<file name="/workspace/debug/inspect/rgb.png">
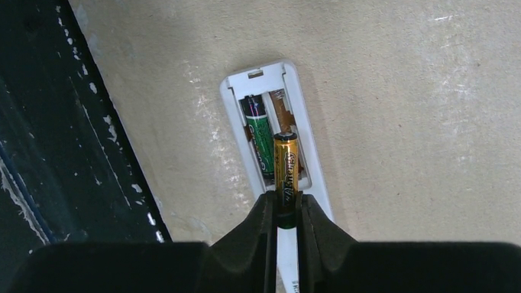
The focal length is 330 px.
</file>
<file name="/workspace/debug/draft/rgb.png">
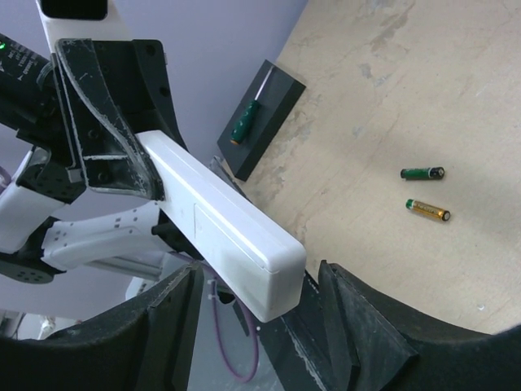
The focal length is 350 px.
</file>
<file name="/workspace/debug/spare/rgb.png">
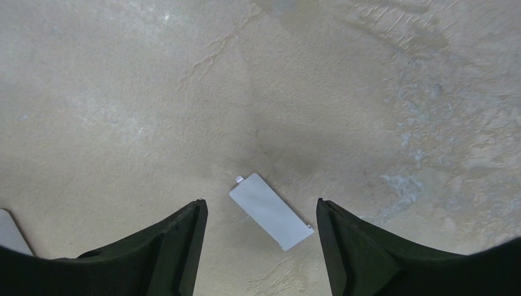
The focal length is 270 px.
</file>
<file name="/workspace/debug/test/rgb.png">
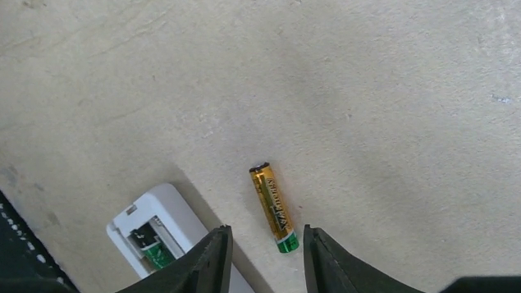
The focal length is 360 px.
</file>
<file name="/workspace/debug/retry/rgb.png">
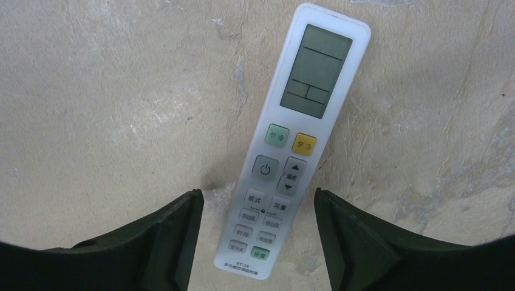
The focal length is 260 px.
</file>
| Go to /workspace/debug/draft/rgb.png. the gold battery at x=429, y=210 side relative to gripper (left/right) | right |
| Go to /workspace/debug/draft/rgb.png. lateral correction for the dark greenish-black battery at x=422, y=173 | right |
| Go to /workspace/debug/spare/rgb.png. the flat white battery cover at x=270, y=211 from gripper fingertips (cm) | 4 |
